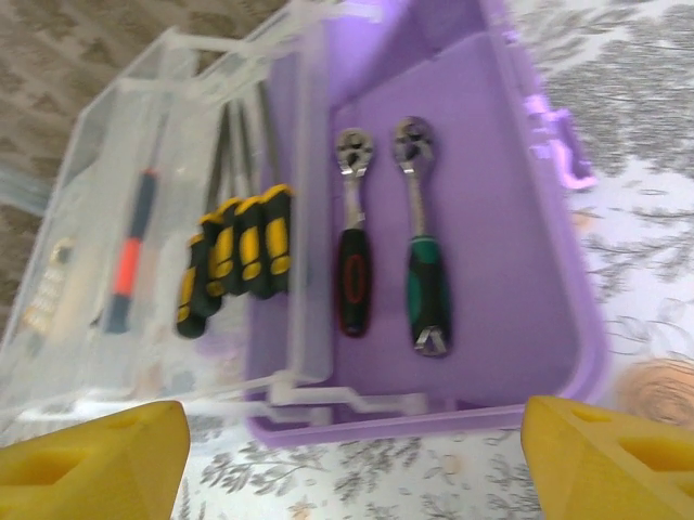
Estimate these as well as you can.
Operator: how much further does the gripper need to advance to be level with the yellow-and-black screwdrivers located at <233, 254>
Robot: Roughly 12.5 cm
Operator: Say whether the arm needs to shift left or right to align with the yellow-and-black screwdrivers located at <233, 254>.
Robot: Left
